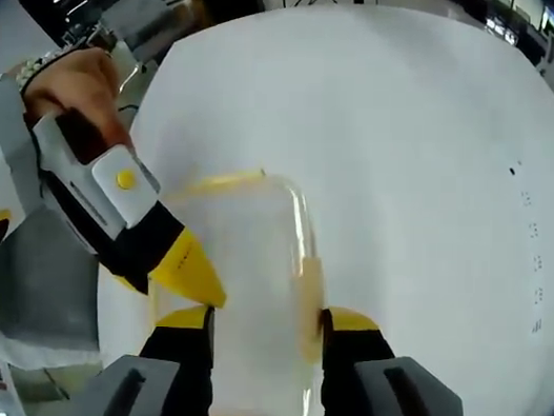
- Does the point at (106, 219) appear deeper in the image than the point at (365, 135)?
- Nope
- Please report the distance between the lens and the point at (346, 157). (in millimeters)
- About 218 mm
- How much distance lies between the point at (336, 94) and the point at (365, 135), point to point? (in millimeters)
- About 73 mm
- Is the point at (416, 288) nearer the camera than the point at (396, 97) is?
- Yep
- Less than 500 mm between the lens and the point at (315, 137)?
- Yep
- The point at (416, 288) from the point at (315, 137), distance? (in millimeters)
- About 184 mm
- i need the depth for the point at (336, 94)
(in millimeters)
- About 251 mm
